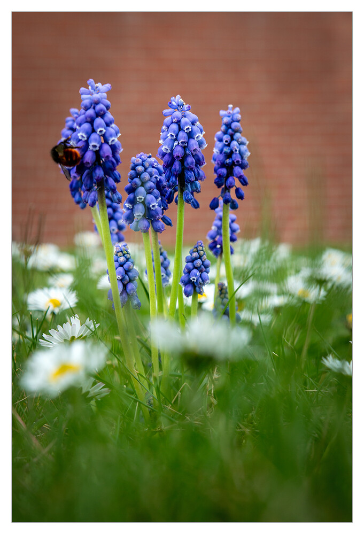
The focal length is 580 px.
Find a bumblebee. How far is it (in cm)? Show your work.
Location: (66, 156)
Edges: (61, 141), (70, 180)
Apparent size = √((70 - 61)² + (180 - 141)²) = 40 px
Actual size ≈ 1.4 cm
Depth = focal length · actual size / apparent size = 580 · 1.4 / 40 = 20.3 cm
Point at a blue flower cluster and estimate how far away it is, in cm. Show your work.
Location: (94, 146)
Edges: (93, 80), (94, 205)
Apparent size = √((94 - 93)² + (205 - 80)²) = 125 px
Actual size ≈ 4.2 cm
Depth = focal length · actual size / apparent size = 580 · 4.2 / 125 = 19.5 cm
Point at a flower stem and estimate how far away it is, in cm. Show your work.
Location: (116, 296)
Edges: (99, 188), (145, 419)
Apparent size = √((145 - 99)² + (419 - 188)²) = 236 px
Actual size ≈ 8.1 cm
Depth = focal length · actual size / apparent size = 580 · 8.1 / 236 = 19.9 cm
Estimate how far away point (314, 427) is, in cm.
19.2
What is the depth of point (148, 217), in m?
0.21
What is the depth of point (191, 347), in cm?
18.3
